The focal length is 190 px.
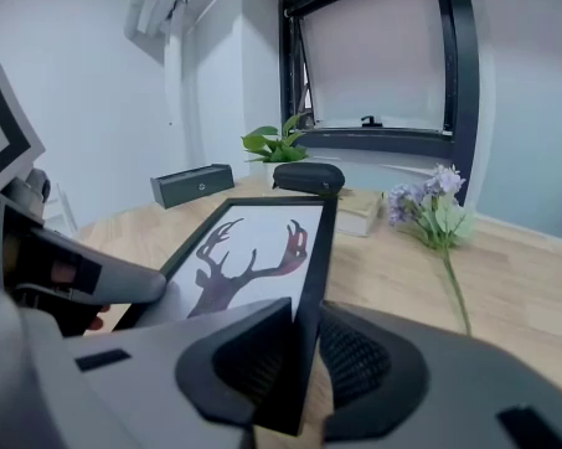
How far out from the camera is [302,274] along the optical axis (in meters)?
0.133

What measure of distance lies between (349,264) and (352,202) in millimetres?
122

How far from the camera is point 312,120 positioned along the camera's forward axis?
1075mm

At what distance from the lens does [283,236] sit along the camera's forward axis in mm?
161

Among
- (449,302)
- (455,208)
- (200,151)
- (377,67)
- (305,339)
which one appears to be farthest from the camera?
(200,151)

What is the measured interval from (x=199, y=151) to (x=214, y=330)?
1693mm

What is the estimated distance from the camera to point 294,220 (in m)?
0.173

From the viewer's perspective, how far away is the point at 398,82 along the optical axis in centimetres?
63.7

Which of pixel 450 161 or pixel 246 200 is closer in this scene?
pixel 246 200

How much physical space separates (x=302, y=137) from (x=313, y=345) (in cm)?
110.3

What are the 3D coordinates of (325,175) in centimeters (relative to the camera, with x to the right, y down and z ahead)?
(7.8, -8.8, 31.9)

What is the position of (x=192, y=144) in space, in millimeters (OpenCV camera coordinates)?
(-746, -648, 1436)

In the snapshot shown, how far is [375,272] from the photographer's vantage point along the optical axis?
0.208 metres

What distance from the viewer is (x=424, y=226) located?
21.6 centimetres

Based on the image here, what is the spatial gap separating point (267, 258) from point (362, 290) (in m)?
0.115

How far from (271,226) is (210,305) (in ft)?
0.277

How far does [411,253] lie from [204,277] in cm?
25.8

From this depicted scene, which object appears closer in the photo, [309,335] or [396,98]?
[309,335]

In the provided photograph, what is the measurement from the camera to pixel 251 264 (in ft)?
0.494

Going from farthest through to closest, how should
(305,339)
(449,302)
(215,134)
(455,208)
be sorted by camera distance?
(215,134) → (455,208) → (449,302) → (305,339)

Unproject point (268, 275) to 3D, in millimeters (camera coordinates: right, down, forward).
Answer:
(-10, 39, 141)

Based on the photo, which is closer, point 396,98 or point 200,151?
point 396,98

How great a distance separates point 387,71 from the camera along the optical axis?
25.33 inches
